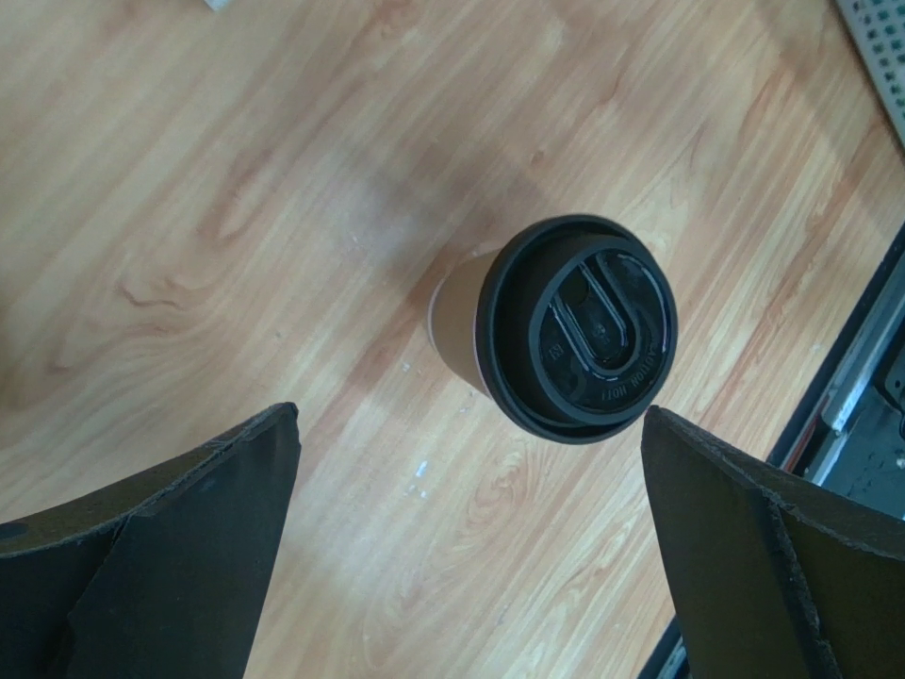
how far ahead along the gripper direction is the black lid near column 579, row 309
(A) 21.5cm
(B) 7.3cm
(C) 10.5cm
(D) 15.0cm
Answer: (B) 7.3cm
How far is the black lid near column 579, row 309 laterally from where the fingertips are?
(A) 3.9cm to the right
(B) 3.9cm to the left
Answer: (A) 3.9cm to the right
